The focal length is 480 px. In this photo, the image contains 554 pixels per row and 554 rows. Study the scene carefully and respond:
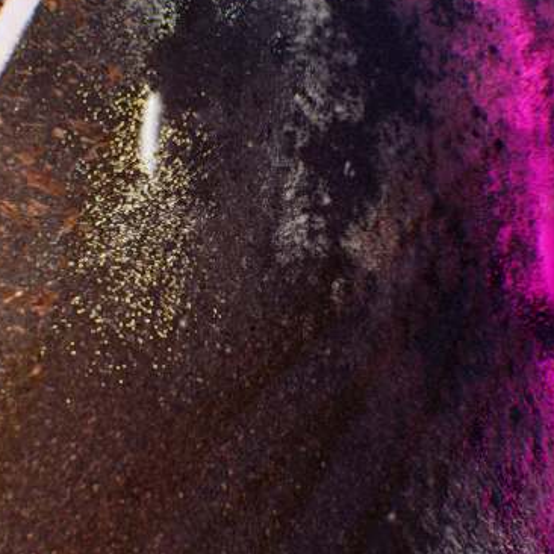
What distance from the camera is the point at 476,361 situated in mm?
3473

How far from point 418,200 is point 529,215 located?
1262 millimetres

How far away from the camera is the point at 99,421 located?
220 cm

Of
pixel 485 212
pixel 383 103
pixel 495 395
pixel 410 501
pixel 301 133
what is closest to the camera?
pixel 410 501

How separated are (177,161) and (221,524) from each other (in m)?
1.85

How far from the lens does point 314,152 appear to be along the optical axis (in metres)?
3.23

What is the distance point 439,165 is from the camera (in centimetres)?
385

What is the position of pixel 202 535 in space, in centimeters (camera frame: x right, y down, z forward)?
(-35, 114, 232)

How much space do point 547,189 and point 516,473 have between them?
8.18 feet

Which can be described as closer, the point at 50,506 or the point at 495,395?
the point at 50,506

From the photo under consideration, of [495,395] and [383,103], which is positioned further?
[383,103]

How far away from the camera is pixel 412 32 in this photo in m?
4.16

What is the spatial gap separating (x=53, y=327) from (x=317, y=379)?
1426mm

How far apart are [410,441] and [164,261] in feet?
5.87

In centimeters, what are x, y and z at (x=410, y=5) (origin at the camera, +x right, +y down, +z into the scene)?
(122, -251, 427)

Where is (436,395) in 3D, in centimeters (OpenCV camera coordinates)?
(98, 72, 322)

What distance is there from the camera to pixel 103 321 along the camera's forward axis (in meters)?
2.31

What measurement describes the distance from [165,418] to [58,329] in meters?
0.65

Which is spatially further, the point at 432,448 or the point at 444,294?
the point at 444,294

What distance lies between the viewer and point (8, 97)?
2.30 meters

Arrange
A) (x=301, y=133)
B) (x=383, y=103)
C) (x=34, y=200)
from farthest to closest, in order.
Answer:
(x=383, y=103), (x=301, y=133), (x=34, y=200)

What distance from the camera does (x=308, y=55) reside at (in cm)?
345

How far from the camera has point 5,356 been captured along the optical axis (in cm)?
207
